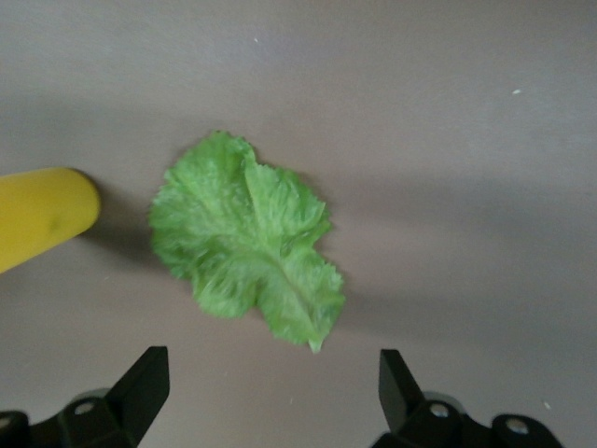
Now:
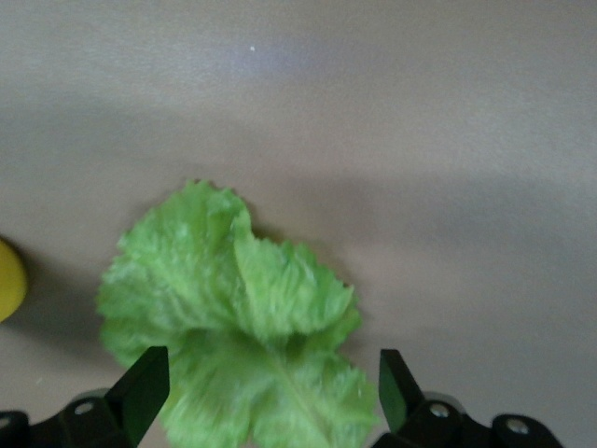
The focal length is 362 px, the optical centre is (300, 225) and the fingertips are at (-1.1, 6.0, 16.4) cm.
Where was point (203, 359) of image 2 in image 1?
[223, 257]
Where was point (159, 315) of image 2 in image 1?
[193, 225]
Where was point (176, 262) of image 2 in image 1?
[206, 184]
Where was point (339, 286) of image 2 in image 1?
[314, 199]
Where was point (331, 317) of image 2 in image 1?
[310, 221]
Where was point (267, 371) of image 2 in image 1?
[267, 261]
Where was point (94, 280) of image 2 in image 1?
[147, 202]
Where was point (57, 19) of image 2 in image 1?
[123, 19]
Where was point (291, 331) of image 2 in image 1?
[283, 233]
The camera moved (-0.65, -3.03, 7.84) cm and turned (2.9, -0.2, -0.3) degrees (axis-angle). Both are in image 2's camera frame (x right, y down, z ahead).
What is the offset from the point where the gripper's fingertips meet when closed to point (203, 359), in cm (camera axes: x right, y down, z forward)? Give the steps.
In image 1: (223, 257)
Lens distortion: small
Corrected for the turn = (223, 257) rotated by (-2.9, 0.2, 0.3) degrees = (224, 275)
Shift in y = 275 - 359 = -84 px
Pixels from centre = 275 - 225 = 50 px
Depth = (focal length · move down - pixels from centre · move ahead) / shift = (362 · (-3.03) - 50 · 7.84) / (-84) = (-1096.86 - 392) / (-84) = -1488.86 / (-84) = 17.7 cm
Right of the camera = (x - centre x) · depth / focal length = (203 - 300) · 17.7 / 362 = -4.7 cm
Down from the camera = (y - centre y) · depth / focal length = (359 - 225) · 17.7 / 362 = 6.6 cm
From the fingertips = (right, down, depth) - fingertips = (-4.7, 6.6, 17.7) - (-1.1, 6.0, 16.4) = (-3.6, 0.6, 1.3) cm
Is that point where the fingertips would close? maybe
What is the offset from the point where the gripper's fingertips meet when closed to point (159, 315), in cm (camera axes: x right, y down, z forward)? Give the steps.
In image 1: (193, 225)
Lens distortion: small
Corrected for the turn = (193, 225) rotated by (-2.9, 0.2, 0.3) degrees = (194, 243)
Shift in y = 243 - 315 = -72 px
Pixels from centre = 243 - 225 = 18 px
Depth = (focal length · move down - pixels from centre · move ahead) / shift = (362 · (-3.03) - 18 · 7.84) / (-72) = (-1096.86 - 141.12) / (-72) = -1237.98 / (-72) = 17.2 cm
Right of the camera = (x - centre x) · depth / focal length = (159 - 300) · 17.2 / 362 = -6.7 cm
Down from the camera = (y - centre y) · depth / focal length = (315 - 225) · 17.2 / 362 = 4.3 cm
From the fingertips = (right, down, depth) - fingertips = (-6.7, 4.3, 17.2) - (-1.1, 6.0, 16.4) = (-5.6, -1.7, 0.8) cm
Is that point where the fingertips would close? no
